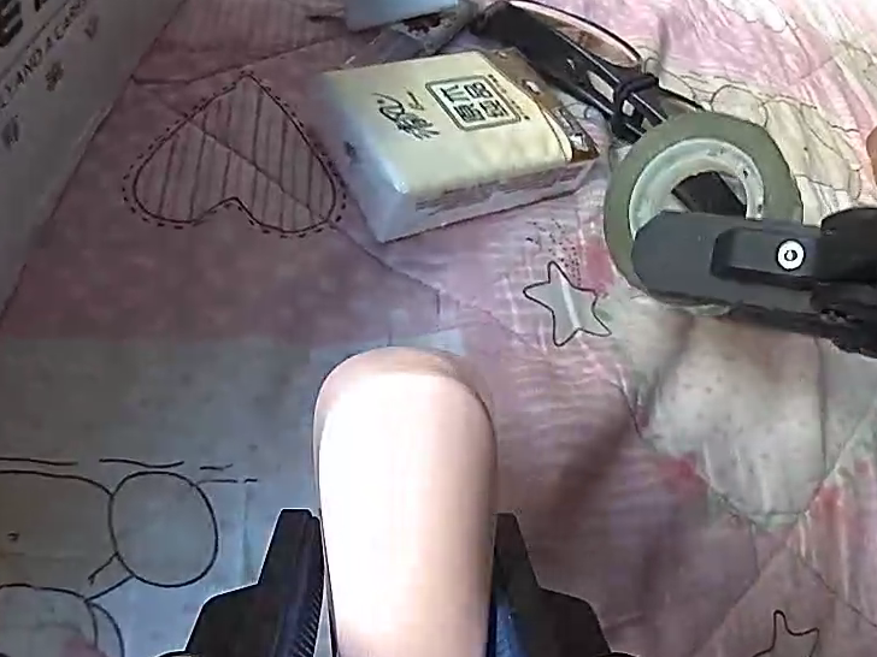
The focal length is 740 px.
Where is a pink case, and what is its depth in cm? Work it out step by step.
Position in the image: (406, 441)
Edge pixels: (325, 551), (492, 542)
Span in pixels = √((492 − 325)² + (551 − 542)²) = 167 px
Real span ≈ 2.2 cm
Depth = focal length × real span / span in pixels = 740 × 2.2 / 167 = 9.7 cm
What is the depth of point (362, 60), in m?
0.25
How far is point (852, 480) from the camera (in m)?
0.21
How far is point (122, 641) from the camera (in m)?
0.14
